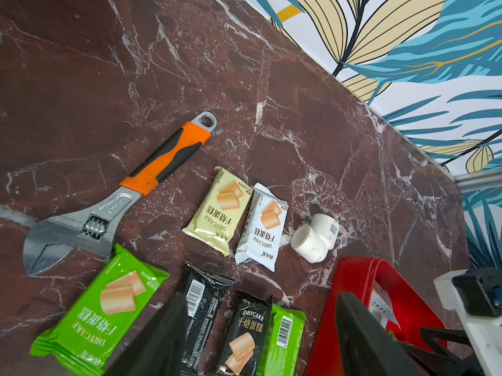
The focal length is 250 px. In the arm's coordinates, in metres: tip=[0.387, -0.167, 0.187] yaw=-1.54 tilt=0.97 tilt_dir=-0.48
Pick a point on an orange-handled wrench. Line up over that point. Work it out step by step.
Orange-handled wrench: pixel (123, 196)
Going straight down, the gripper lands at: (156, 276)
Gap right in the image ≈ -0.035 m
Gap up in the image ≈ 0.062 m
Image right, in the arm's axes = (cos(yaw), sin(yaw)) = (cos(-1.54), sin(-1.54)) = (0.031, -1.000)
Image up, in the arm's axes = (-sin(yaw), cos(yaw)) = (1.000, 0.031)
Move = gap right * image right + gap up * image up = -0.035 * (0.031, -1.000) + 0.062 * (1.000, 0.031) = (0.061, 0.037) m
Target = tip + move = (0.387, -0.167) + (0.061, 0.037) = (0.448, -0.130) m
Length of the move = sqrt(0.061^2 + 0.037^2) = 0.071 m
Lined up already (within 0.02 m)? 0.071 >= 0.02, so no
